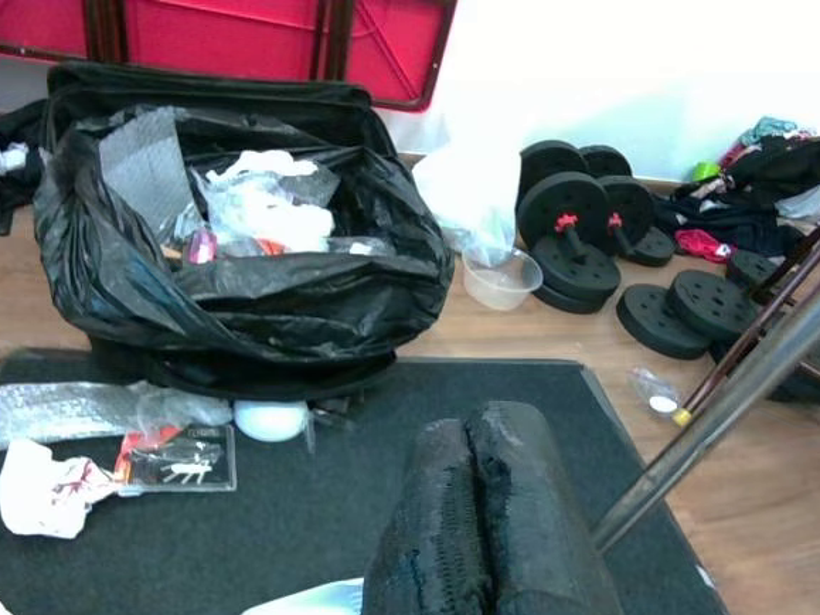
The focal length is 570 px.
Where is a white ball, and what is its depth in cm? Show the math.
Location: (271, 420)
Edge pixels: (235, 422), (308, 422)
Apparent span = 308 - 235 = 73 px
Physical span: about 8.8 cm
Depth = focal length * physical span / apparent span = 570 * 8.8 / 73 = 68.7 cm
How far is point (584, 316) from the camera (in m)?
1.112
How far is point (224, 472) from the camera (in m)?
0.665
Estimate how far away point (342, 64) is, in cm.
100.3
